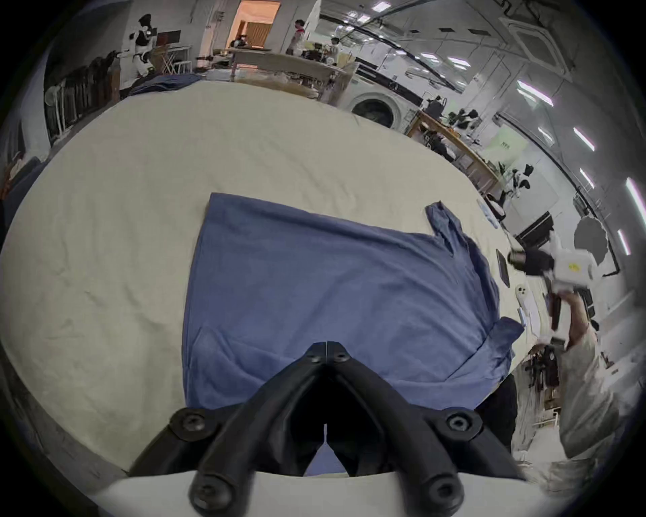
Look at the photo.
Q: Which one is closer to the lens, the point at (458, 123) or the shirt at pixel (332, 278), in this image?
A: The shirt at pixel (332, 278)
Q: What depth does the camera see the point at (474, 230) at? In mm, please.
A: 546 millimetres
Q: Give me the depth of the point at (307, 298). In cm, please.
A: 21.3 centimetres
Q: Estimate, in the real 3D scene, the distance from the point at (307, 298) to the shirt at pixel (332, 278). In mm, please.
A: 44 millimetres
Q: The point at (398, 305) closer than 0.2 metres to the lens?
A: No
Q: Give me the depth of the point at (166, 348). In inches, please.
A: 5.0 inches
